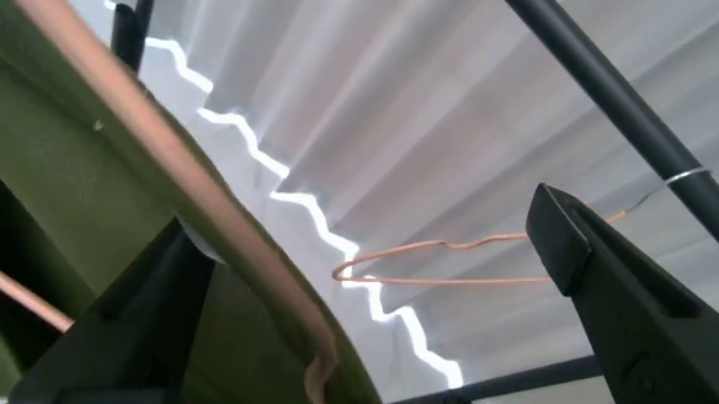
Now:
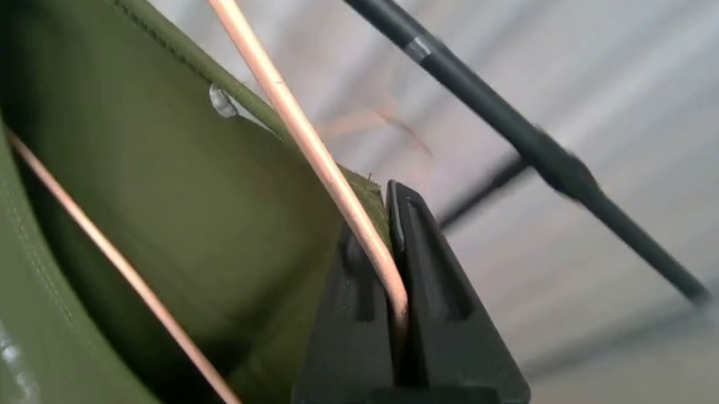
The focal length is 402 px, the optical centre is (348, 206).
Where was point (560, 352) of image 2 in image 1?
out of view
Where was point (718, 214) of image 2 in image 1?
out of view
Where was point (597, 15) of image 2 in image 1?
out of view
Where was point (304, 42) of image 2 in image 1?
[489, 104]
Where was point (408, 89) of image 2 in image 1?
[590, 171]
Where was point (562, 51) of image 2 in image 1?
out of view
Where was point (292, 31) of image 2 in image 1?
[479, 91]
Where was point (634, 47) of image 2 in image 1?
out of view
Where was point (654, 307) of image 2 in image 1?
out of view
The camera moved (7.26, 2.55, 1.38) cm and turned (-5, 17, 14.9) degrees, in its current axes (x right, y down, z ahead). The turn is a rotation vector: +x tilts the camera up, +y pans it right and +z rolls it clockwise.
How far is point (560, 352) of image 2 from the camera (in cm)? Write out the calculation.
Same point in image 1: out of view, so can't triangulate
Depth by eye ≈ 143.1 cm
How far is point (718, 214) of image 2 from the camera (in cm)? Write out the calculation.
Same point in image 1: out of view, so can't triangulate
Depth by eye ≈ 100.9 cm
